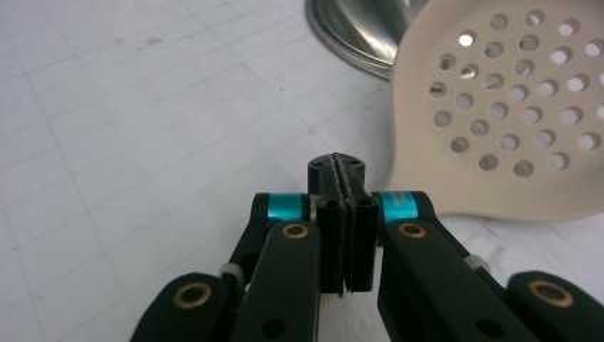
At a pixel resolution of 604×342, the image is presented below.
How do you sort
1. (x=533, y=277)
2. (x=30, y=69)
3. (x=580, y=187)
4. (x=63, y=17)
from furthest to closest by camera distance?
1. (x=63, y=17)
2. (x=30, y=69)
3. (x=580, y=187)
4. (x=533, y=277)

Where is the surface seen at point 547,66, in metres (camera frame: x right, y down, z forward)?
(0.078, -0.034, 0.098)

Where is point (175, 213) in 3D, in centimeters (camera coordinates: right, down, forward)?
(-4.8, 1.6, 11.8)

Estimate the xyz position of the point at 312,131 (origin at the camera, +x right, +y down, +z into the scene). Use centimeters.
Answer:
(0.5, -1.8, 14.2)

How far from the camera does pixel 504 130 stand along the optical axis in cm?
10.2

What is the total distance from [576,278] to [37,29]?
285 millimetres

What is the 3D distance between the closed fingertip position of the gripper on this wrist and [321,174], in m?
0.025

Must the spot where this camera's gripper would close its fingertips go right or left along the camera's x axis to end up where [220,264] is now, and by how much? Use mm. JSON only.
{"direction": "left", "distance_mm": 37}

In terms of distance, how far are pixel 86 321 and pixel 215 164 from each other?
68 millimetres

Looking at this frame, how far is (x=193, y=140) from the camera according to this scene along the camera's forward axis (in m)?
0.137

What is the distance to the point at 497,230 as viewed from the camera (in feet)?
0.385

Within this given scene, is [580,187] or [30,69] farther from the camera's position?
[30,69]

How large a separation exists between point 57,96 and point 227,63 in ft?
0.275

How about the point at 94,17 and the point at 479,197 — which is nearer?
the point at 479,197

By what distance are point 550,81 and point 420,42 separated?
4.3cm

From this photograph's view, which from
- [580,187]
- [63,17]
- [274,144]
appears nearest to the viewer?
[580,187]

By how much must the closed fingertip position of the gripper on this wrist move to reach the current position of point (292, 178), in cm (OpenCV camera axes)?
(-1.3, -0.5, 1.5)

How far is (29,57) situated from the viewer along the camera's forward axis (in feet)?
0.541

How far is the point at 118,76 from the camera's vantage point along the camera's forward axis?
0.521 ft

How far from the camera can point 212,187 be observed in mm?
125

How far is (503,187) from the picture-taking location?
10.6cm

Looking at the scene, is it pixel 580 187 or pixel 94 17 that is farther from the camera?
pixel 94 17

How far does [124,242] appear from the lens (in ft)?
0.366

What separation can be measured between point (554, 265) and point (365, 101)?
100mm

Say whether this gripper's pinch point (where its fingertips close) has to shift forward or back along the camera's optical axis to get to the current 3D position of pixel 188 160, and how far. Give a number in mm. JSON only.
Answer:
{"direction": "forward", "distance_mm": 19}

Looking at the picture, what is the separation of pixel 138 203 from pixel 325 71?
110mm

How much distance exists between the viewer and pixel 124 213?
0.118 m
